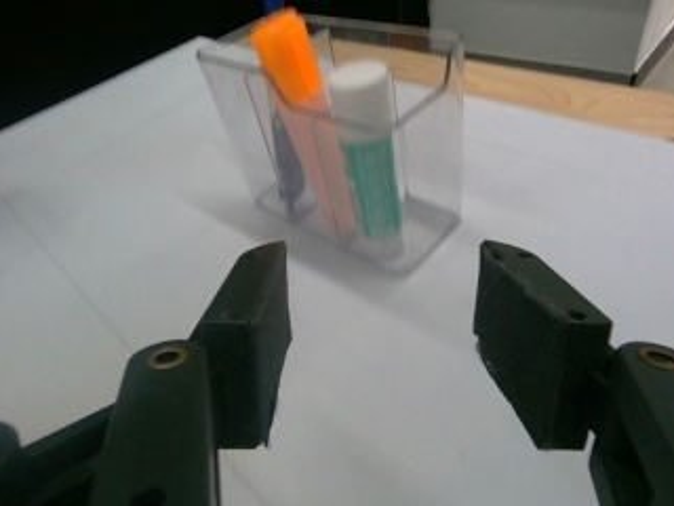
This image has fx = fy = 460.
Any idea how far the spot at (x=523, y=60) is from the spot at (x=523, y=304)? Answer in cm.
Close to 177.0 cm.

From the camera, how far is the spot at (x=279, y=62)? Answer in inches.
Its depth is about 8.3 in.

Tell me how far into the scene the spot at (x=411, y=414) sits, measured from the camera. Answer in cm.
Roughly 18.2 cm.

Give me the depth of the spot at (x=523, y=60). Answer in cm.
159.0 cm.

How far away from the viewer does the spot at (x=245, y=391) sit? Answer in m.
About 0.075 m from the camera.

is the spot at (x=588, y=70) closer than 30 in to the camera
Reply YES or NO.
NO

